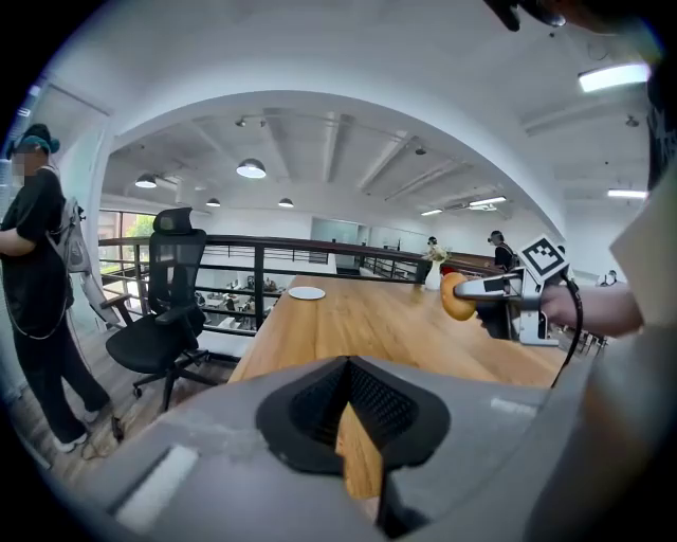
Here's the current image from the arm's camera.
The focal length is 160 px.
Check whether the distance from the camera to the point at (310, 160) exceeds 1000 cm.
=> No
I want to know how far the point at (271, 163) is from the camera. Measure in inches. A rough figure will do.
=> About 179 in
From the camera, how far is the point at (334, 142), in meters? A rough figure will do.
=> About 3.41 m
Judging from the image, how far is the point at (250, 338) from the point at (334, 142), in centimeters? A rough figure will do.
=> About 453 cm
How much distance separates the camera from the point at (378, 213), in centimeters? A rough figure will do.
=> About 643 cm
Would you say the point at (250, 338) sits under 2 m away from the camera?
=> Yes
